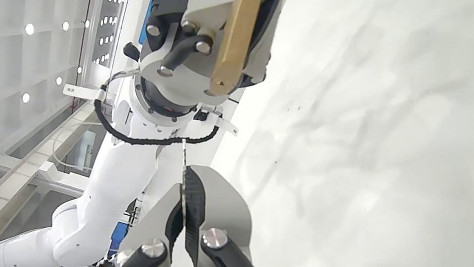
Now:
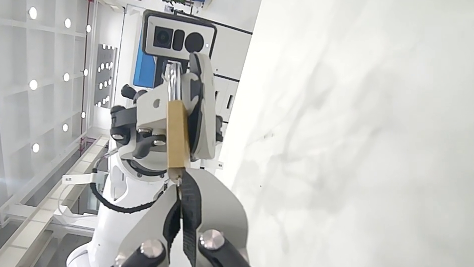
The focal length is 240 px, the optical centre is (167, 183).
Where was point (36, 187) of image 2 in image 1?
[23, 138]
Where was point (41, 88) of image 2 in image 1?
[37, 34]
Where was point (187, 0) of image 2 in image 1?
out of view
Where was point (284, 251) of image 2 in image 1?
[293, 226]
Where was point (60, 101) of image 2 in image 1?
[57, 51]
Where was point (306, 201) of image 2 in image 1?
[330, 175]
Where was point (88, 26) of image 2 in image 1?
out of view
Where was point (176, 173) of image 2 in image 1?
moved
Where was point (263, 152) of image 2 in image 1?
[282, 122]
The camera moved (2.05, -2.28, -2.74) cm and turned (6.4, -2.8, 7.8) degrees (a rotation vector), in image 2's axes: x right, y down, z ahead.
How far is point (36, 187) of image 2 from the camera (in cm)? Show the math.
In image 1: (23, 138)
Lens distortion: small
Without the rotation = (23, 138) rotated by (-6.4, 2.8, -7.8) degrees = (37, 184)
Shift in y = 184 - 187 = -3 px, too small to triangulate
Estimated depth ≈ 506.1 cm
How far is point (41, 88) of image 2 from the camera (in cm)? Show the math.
In image 1: (37, 34)
Lens distortion: too large to triangulate
Estimated depth ≈ 489.0 cm
